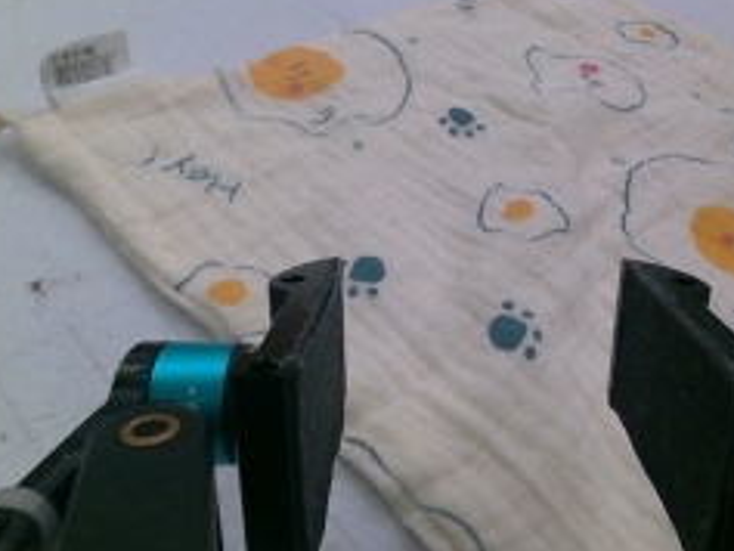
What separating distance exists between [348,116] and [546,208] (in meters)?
0.08

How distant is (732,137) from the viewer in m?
0.26

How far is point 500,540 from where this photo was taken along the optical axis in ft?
0.47

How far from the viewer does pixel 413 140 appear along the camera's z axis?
24.1 cm

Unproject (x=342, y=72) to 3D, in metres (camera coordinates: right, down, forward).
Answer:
(-0.009, -0.080, 0.268)

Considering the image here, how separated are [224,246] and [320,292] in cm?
11.1

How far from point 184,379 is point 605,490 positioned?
114mm

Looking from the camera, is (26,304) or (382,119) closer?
(26,304)

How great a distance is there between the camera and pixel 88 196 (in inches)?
8.17

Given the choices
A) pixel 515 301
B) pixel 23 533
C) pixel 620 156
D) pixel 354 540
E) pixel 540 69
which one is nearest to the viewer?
pixel 23 533

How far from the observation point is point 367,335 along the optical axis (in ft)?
0.59

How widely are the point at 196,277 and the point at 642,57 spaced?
23.3 centimetres

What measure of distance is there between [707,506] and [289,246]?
0.476 ft

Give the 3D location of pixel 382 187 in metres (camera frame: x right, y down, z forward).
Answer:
(0.006, -0.029, 0.223)

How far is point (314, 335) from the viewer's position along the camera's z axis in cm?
8.3

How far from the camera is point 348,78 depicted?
0.27 metres

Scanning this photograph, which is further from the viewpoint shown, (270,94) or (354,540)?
(270,94)

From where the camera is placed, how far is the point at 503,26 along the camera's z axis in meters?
0.31

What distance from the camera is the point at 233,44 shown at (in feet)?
0.90

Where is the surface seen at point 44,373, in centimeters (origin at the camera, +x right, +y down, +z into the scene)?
(-7.6, 2.3, 16.5)

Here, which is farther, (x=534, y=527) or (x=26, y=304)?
(x=26, y=304)

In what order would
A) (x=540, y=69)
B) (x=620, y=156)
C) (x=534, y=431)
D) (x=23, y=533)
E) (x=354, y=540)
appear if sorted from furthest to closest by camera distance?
(x=540, y=69)
(x=620, y=156)
(x=534, y=431)
(x=354, y=540)
(x=23, y=533)

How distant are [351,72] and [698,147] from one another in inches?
5.53
